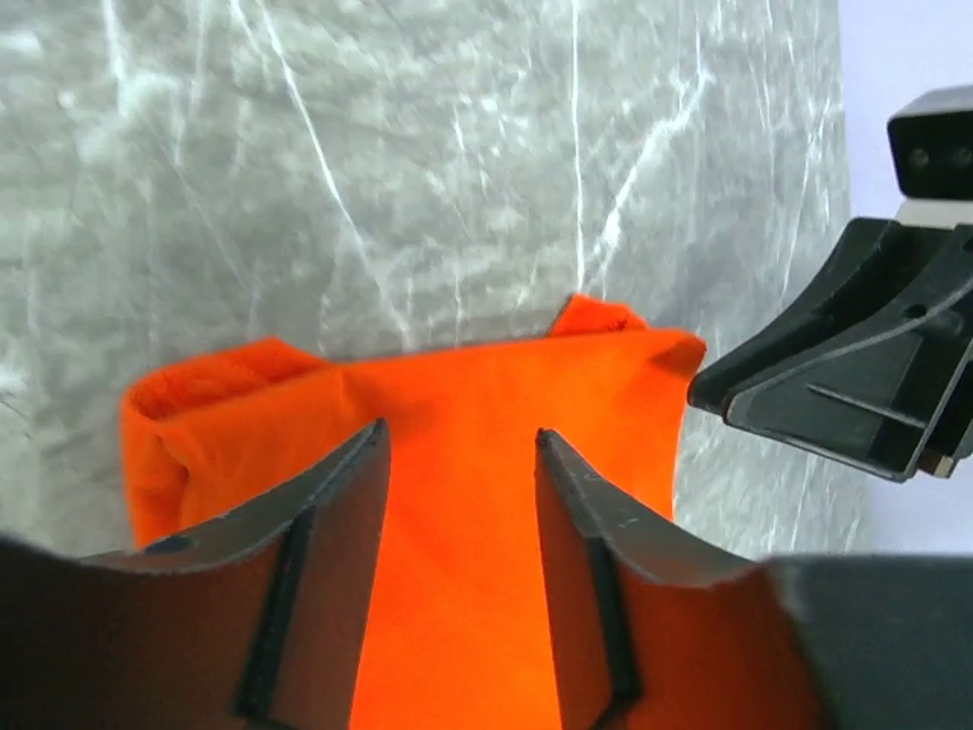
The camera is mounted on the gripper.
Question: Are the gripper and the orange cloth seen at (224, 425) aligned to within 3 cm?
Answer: Nope

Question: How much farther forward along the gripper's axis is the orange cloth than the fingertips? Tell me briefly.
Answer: 1.7 cm ahead.

